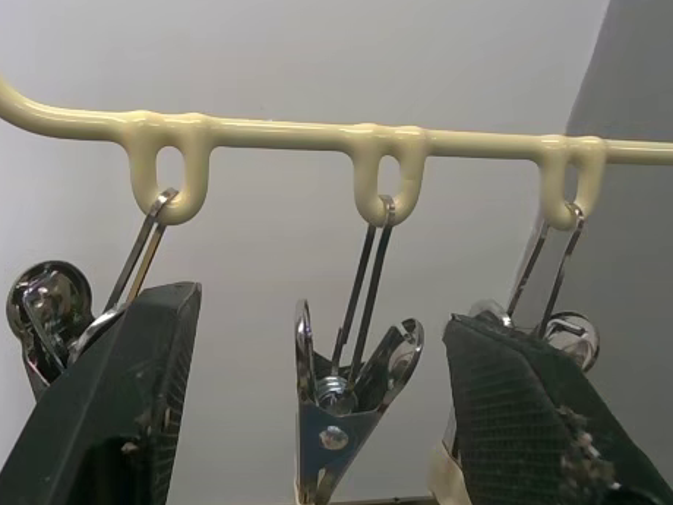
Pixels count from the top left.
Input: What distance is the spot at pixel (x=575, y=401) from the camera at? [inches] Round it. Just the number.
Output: 3
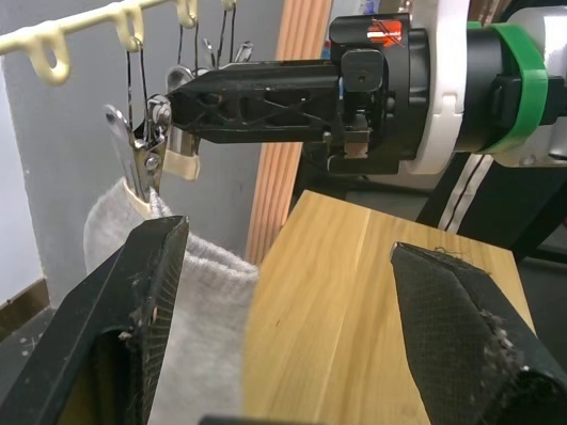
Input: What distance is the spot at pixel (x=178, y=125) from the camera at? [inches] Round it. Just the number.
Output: 6
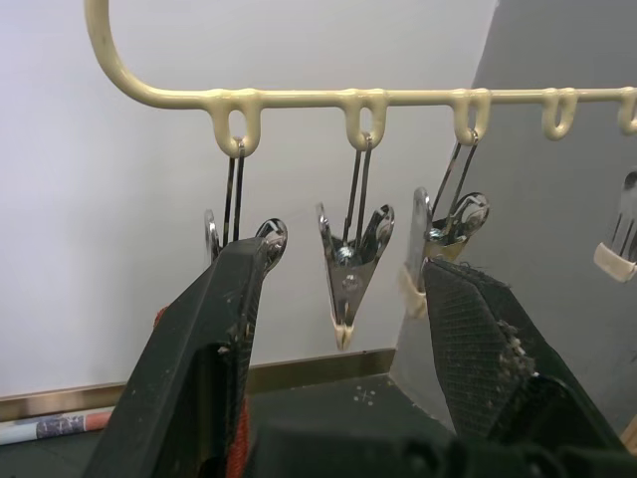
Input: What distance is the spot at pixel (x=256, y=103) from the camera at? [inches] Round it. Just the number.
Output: 7
